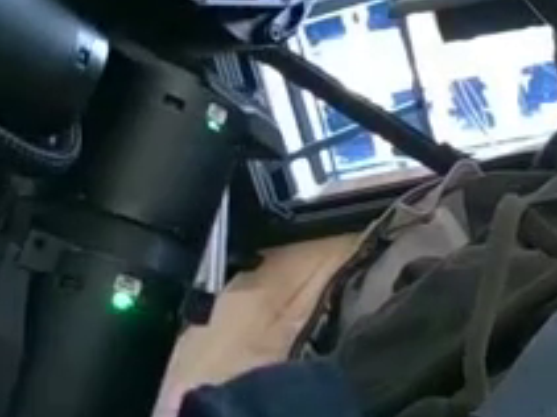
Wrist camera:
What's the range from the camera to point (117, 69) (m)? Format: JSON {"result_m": 0.270}
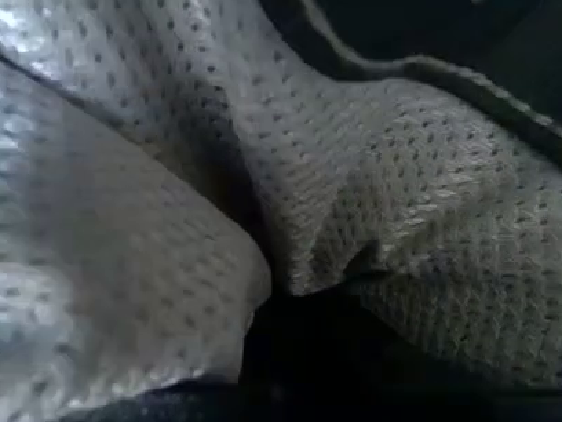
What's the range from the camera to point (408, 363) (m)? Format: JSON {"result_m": 0.064}
